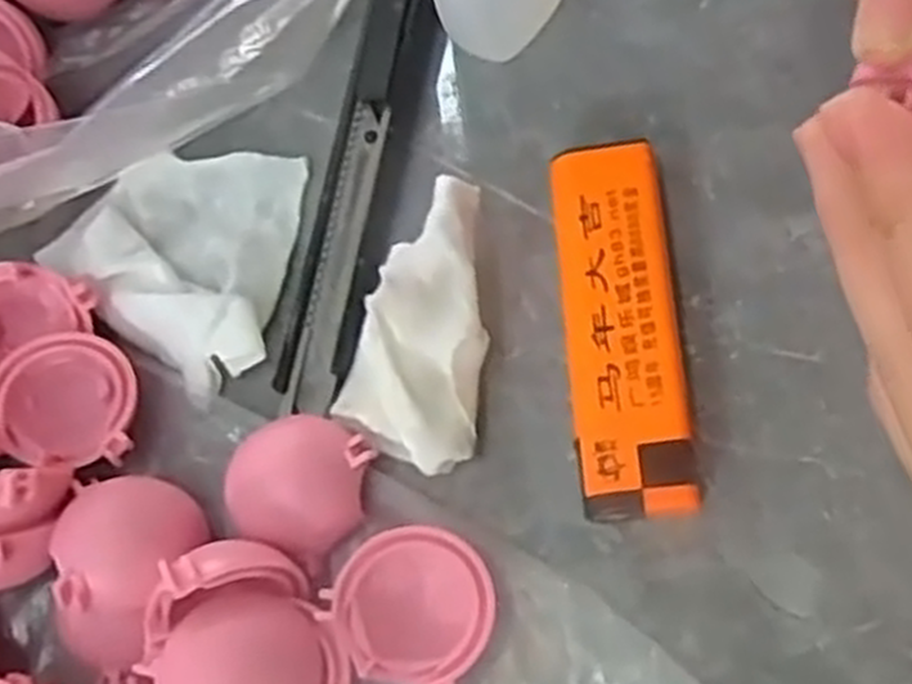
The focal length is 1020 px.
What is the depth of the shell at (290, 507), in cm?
20.7
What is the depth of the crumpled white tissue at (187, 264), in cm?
23.0
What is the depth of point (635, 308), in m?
0.208
